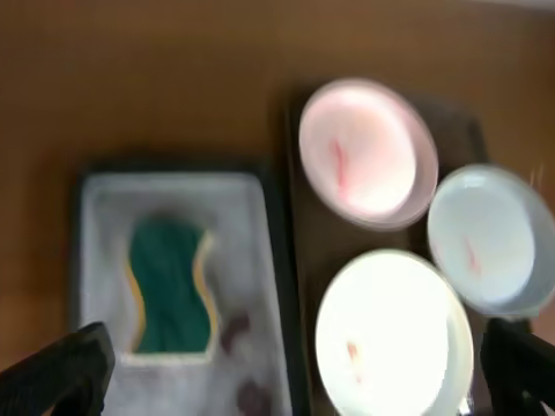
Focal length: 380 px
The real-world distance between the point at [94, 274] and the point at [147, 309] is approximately 6cm.
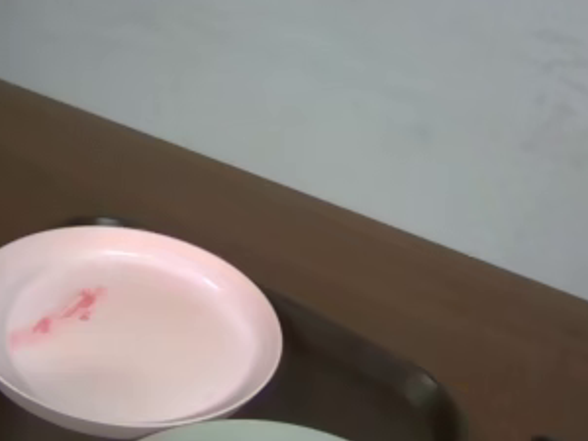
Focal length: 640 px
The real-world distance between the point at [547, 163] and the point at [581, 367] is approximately 18cm.
